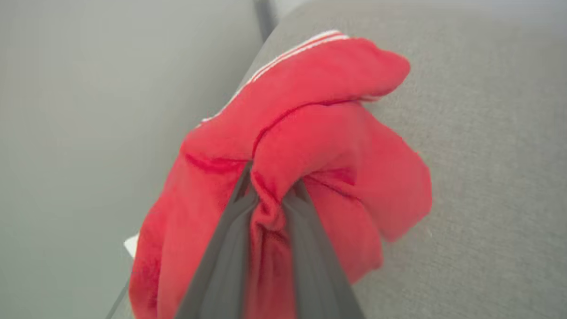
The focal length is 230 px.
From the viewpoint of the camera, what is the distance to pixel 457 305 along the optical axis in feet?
0.54

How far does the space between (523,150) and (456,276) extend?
0.13m

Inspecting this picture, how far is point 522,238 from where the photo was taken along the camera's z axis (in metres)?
0.17

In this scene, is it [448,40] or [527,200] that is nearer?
[527,200]

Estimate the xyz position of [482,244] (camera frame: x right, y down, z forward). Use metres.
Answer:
(0.152, 0.065, 0.174)

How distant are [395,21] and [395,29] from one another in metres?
0.02

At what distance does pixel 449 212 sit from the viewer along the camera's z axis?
0.18 meters

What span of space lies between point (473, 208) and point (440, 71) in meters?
0.14

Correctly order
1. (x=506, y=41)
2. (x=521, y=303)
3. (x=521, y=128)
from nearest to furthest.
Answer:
(x=521, y=303) → (x=521, y=128) → (x=506, y=41)

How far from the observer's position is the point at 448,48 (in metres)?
0.25

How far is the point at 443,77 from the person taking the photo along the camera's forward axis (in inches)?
9.09

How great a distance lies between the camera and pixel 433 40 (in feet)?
0.83

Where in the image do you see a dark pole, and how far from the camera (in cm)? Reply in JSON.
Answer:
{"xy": [262, 10], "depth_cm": 51.1}

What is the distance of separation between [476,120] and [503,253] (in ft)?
0.38

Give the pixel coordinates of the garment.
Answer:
[320, 127]

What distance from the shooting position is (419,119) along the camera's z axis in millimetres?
217

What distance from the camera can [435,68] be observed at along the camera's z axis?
0.24 m

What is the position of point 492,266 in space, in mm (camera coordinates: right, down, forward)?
(155, 80, 169)

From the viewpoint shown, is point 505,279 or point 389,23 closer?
point 505,279
